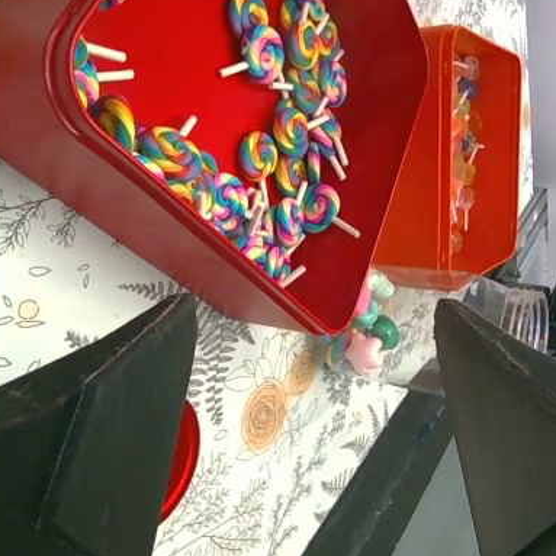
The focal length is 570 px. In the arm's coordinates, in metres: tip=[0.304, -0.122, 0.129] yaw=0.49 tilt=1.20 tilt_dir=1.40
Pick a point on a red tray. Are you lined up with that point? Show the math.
Red tray: at (16, 103)
Going straight down, the gripper lands at: (57, 279)
Gap right in the image ≈ -0.036 m
Gap up in the image ≈ 0.056 m
Image right, in the arm's axes = (cos(yaw), sin(yaw)) = (cos(0.49), sin(0.49)) = (0.882, 0.471)
Image up, in the arm's axes = (-sin(yaw), cos(yaw)) = (-0.471, 0.882)
Move = gap right × image right + gap up × image up = -0.036 × (0.882, 0.471) + 0.056 × (-0.471, 0.882) = (-0.058, 0.032) m
Goal = tip + move = (0.304, -0.122) + (-0.058, 0.032) = (0.246, -0.090) m
Distance to move = √((-0.058)² + 0.032²) = 0.066 m
Lined up (within 0.02 m)? 0.066 ≥ 0.02, so no
